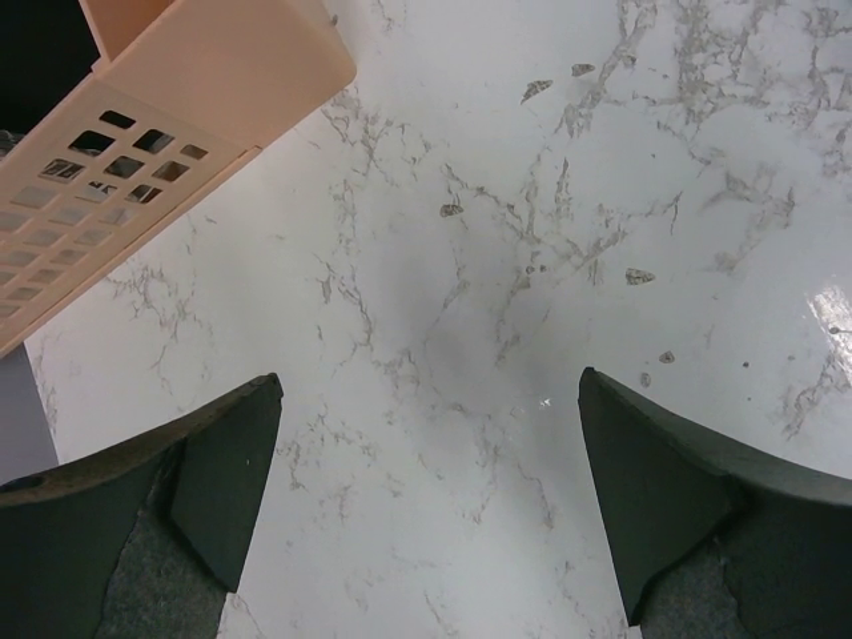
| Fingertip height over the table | 8.3 centimetres. |
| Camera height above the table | 22.3 centimetres. |
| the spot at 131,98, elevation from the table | 7.4 centimetres. |
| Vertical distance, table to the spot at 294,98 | 1.6 centimetres. |
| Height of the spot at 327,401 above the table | 0.0 centimetres. |
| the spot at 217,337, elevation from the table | 0.0 centimetres. |
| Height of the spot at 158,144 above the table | 4.5 centimetres. |
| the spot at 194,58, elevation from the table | 6.8 centimetres. |
